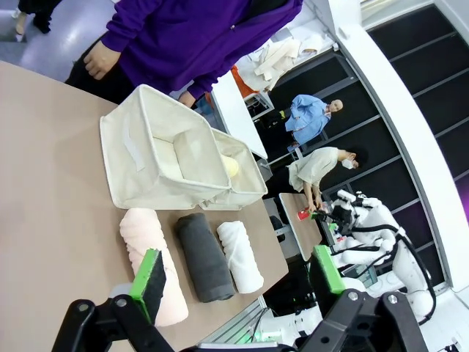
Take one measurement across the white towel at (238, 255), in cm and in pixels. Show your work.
Actual span ≈ 21.0 cm
Edges: (227, 222), (252, 292)
Span in pixels = √((252 - 227)² + (292 - 222)²) = 74 px
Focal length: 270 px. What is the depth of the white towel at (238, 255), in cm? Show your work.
Depth = focal length · actual span / span in pixels = 270 · 21.0 / 74 = 76.6 cm
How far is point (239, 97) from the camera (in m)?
1.834
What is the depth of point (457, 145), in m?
3.156
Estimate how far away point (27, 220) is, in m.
0.303
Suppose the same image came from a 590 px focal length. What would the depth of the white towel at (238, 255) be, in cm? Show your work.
Depth = focal length · actual span / span in pixels = 590 · 21.0 / 74 = 167.4 cm
